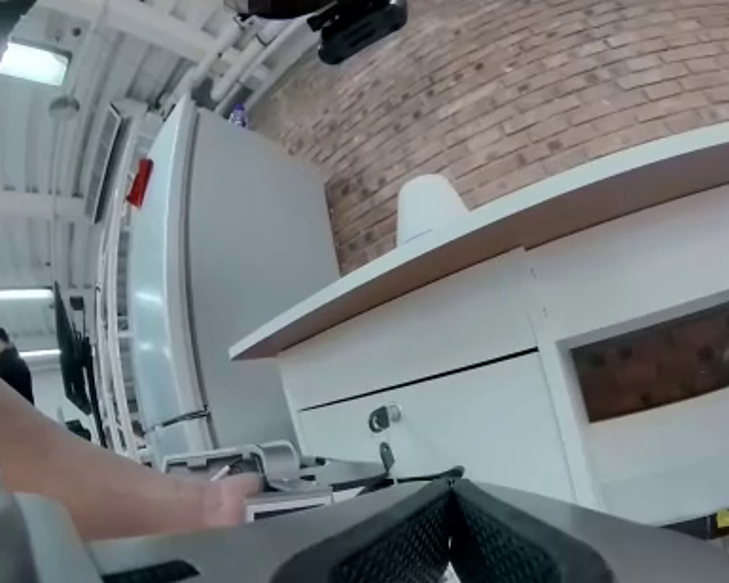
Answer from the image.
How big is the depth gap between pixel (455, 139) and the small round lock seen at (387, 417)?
582 millimetres
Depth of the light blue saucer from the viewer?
I don't see any light blue saucer in this image.
